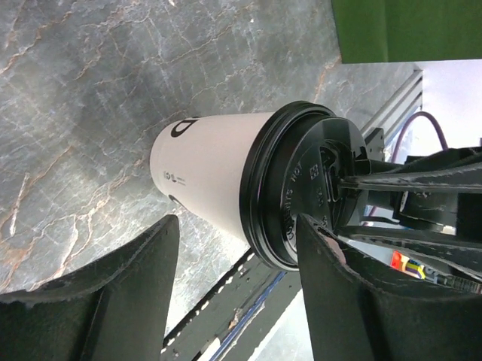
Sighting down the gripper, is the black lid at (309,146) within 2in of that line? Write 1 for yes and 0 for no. 1
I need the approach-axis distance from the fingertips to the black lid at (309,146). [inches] 1.1in.
